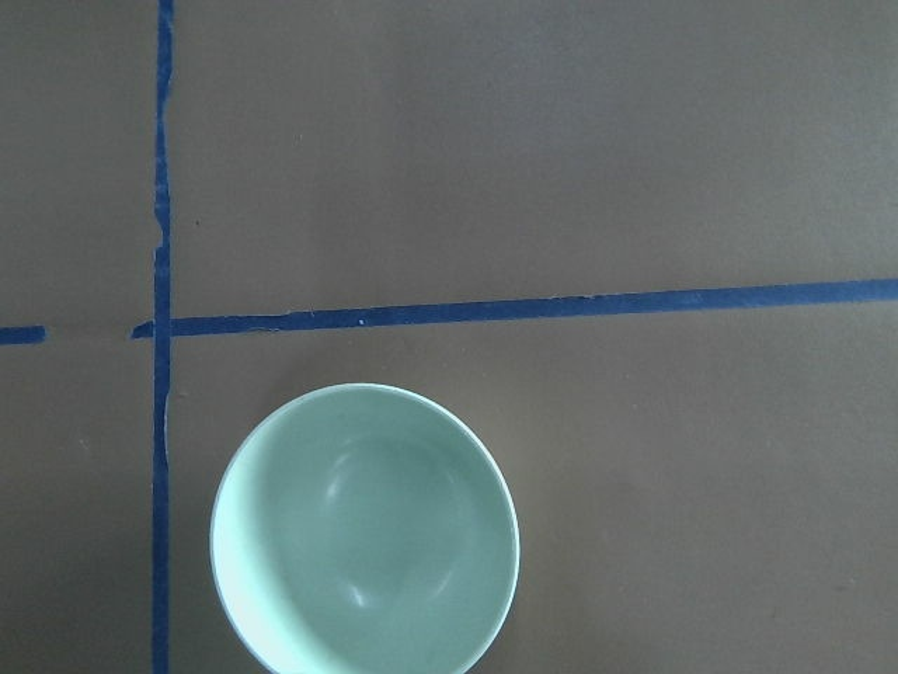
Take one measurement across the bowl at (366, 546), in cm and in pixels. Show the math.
Actual size ≈ 13.7 cm
Edges: (211, 528), (517, 528)
Size in the image = 517 − 211 = 306 px
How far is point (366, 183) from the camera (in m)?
0.350
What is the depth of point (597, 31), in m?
0.338
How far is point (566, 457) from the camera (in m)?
0.326
